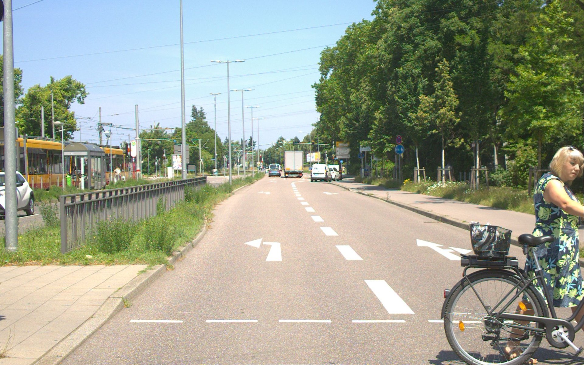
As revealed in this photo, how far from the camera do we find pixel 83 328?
30.5 feet

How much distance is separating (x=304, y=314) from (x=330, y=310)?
0.47 m

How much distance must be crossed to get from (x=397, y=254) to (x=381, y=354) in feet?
30.4

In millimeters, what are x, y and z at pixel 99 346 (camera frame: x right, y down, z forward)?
(-1587, 1382, 8652)

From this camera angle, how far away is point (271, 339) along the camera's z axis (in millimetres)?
9073

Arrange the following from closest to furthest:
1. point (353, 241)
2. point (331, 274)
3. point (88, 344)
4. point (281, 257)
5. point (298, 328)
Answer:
1. point (88, 344)
2. point (298, 328)
3. point (331, 274)
4. point (281, 257)
5. point (353, 241)

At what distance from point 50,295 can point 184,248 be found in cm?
579

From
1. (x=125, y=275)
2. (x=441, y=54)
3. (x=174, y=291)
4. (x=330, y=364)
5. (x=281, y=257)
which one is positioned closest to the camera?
(x=330, y=364)

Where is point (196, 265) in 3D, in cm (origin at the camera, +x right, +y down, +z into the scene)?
(-142, 130, 1573)

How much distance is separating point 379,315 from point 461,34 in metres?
50.0

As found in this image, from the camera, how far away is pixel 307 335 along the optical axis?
30.2ft

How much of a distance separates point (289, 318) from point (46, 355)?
9.53ft

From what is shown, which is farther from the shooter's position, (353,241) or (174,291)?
(353,241)

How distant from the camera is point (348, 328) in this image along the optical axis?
31.6ft

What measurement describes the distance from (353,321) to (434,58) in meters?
50.0

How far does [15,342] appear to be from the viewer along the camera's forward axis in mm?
8338

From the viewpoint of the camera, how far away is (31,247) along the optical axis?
640 inches

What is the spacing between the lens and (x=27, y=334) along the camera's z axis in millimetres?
8953

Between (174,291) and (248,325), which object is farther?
(174,291)

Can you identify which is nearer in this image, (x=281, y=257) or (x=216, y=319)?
(x=216, y=319)

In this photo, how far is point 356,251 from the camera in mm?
18335

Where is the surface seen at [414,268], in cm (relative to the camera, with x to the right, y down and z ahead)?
(183, 130, 1531)

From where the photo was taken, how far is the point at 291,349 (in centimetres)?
852
